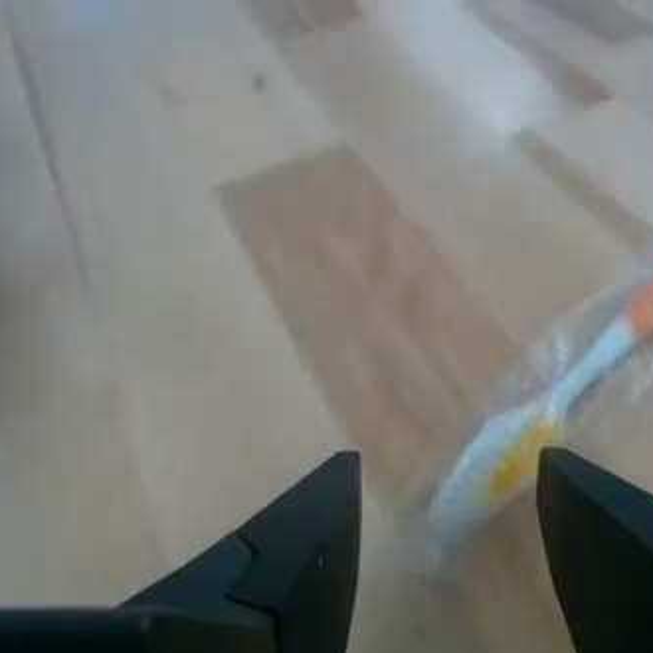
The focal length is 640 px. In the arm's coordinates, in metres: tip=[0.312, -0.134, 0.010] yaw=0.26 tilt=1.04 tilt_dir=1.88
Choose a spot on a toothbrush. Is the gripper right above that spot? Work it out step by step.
Toothbrush: pixel (497, 464)
Where the gripper would land: (458, 530)
Offset right in the image ≈ 0.009 m
Offset up in the image ≈ 0.014 m
Image right, in the arm's axes = (cos(yaw), sin(yaw)) = (cos(0.26), sin(0.26)) = (0.966, 0.257)
Image up, in the arm's axes = (-sin(yaw), cos(yaw)) = (-0.257, 0.966)
Move = offset right * image right + offset up * image up = 0.009 * (0.966, 0.257) + 0.014 * (-0.257, 0.966) = (0.005, 0.016) m
Goal = tip + move = (0.312, -0.134) + (0.005, 0.016) = (0.317, -0.118) m
Length of the move = sqrt(0.005^2 + 0.016^2) = 0.017 m
Lined up (within 0.02 m)? 0.017 < 0.02, so yes
